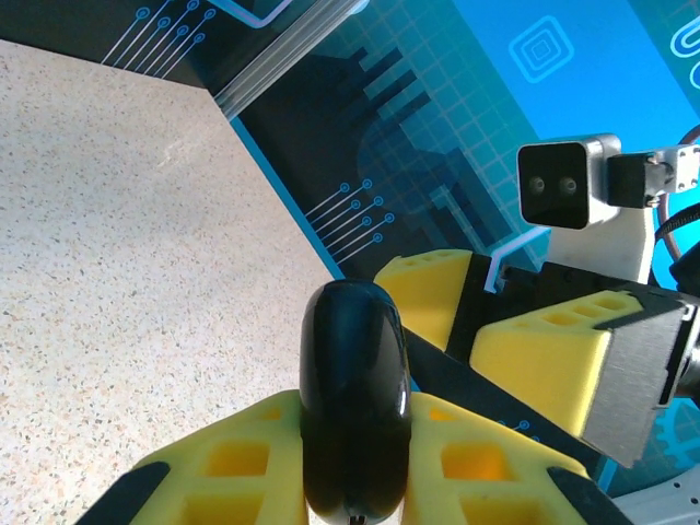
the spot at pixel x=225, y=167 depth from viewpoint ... 647mm
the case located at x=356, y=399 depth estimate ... 69mm
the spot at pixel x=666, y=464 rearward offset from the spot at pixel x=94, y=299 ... 393mm
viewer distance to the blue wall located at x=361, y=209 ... 786mm
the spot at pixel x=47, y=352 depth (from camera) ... 296mm
